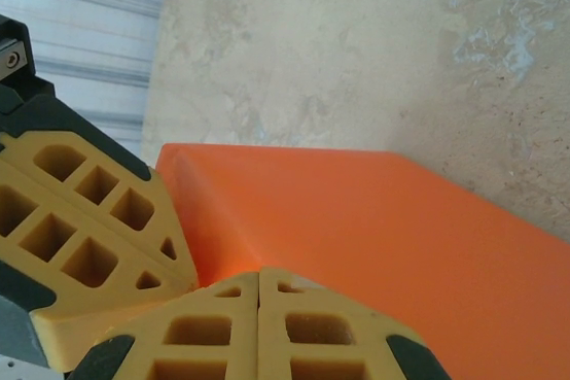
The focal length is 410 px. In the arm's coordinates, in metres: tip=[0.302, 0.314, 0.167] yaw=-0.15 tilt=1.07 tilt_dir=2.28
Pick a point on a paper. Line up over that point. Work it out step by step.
Paper: pixel (376, 228)
Spot straight below the gripper: (356, 275)
Gap right in the image ≈ -0.014 m (as if seen from straight overhead; perspective puts the point's pixel right of the landing spot)
Gap up in the image ≈ 0.011 m
Image right, in the arm's axes = (cos(yaw), sin(yaw)) = (cos(-0.15), sin(-0.15)) = (0.989, -0.149)
Image up, in the arm's axes = (-sin(yaw), cos(yaw)) = (0.149, 0.989)
Move = gap right × image right + gap up × image up = -0.014 × (0.989, -0.149) + 0.011 × (0.149, 0.989) = (-0.012, 0.013) m
Target = tip + move = (0.302, 0.314) + (-0.012, 0.013) = (0.290, 0.327) m
Length of the move = √((-0.012)² + 0.013²) = 0.018 m
Lined up already (within 0.02 m)? 0.018 < 0.02, so yes
